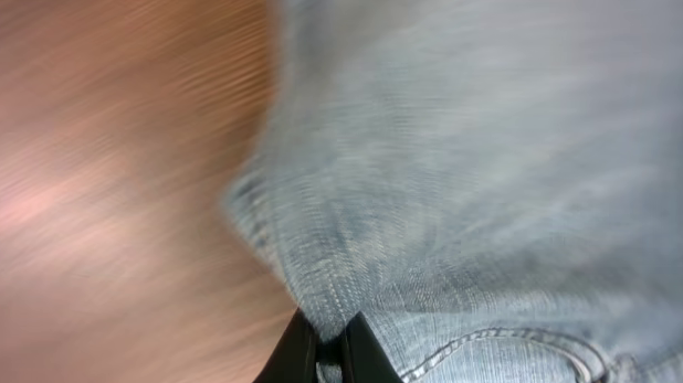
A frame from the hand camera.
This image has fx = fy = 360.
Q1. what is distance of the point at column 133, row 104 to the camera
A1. 0.21m.

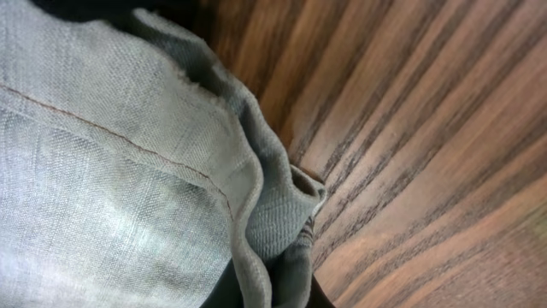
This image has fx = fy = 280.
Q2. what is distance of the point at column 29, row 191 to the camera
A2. 0.08m.

